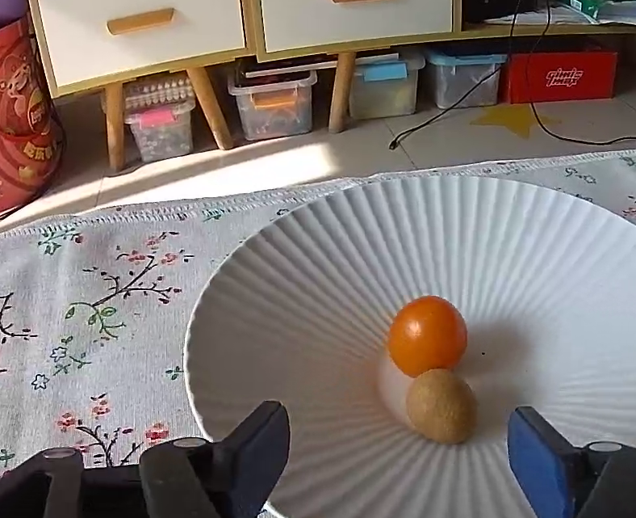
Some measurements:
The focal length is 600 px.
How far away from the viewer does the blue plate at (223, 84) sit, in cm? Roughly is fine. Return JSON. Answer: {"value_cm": null}
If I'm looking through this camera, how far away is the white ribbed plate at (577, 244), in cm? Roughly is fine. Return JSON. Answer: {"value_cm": 27}
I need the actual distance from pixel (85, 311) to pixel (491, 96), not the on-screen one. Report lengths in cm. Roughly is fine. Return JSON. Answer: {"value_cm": 112}
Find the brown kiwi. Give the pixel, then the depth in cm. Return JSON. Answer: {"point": [439, 406], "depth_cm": 21}
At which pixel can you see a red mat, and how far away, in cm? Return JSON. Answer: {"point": null, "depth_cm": null}
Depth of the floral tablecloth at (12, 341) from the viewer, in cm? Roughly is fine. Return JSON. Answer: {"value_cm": 28}
